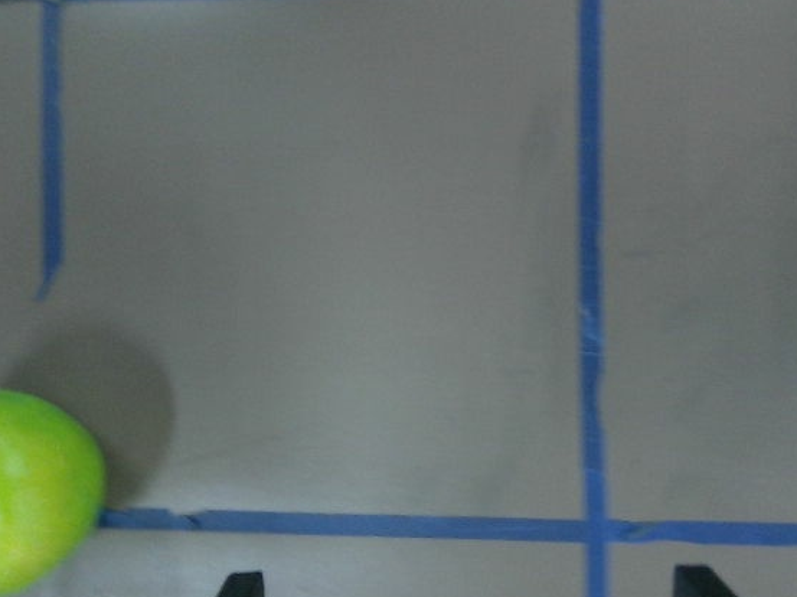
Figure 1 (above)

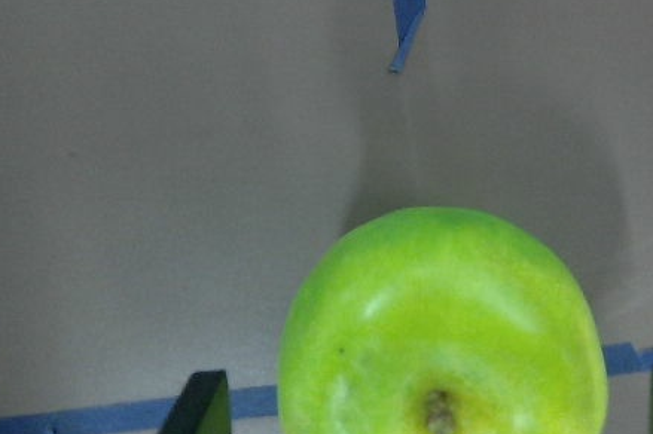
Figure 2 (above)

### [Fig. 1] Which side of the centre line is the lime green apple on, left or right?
left

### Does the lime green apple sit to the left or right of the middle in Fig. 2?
right

